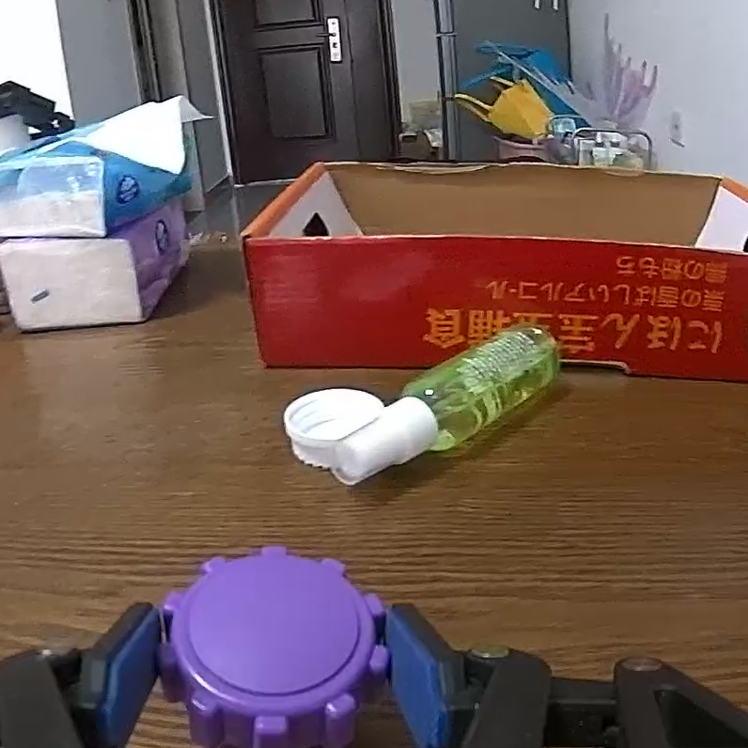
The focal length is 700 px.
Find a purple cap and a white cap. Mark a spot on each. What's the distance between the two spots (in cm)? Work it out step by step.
Purple cap: at (272, 656), depth ≈ 13.0 cm
White cap: at (403, 431), depth ≈ 26.4 cm
Offset across the image ≈ 6.8 cm
Depth offset = 26.4 - 13.0 = 13.4 cm
Distance = √(offset across the image² + depth offset²) = √(6.8² + 13.4²) = 15.0 cm
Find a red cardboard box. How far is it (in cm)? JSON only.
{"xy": [372, 266], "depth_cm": 32.7}
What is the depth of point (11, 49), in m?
2.315
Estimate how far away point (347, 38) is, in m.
4.045
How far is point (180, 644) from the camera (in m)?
0.133
